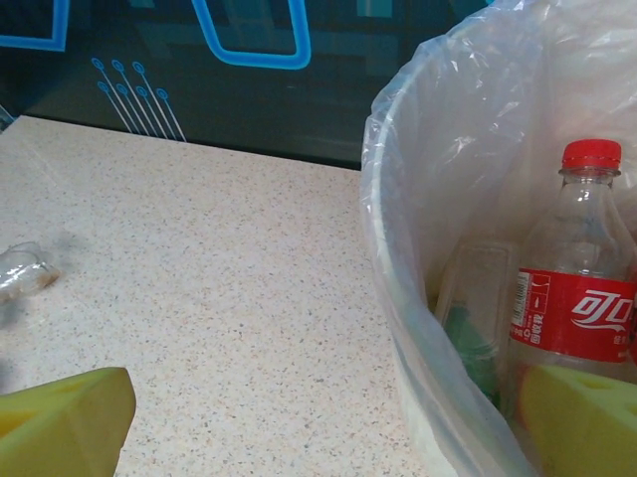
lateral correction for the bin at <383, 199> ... Right
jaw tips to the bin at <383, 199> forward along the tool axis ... 0.058 m
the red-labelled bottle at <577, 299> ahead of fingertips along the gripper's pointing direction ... 0.114 m
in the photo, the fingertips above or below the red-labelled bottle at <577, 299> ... Below
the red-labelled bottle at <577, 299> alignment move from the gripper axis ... Right 0.144 m / down 0.053 m
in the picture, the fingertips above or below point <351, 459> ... Above
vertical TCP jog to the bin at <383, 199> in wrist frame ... Up 0.027 m
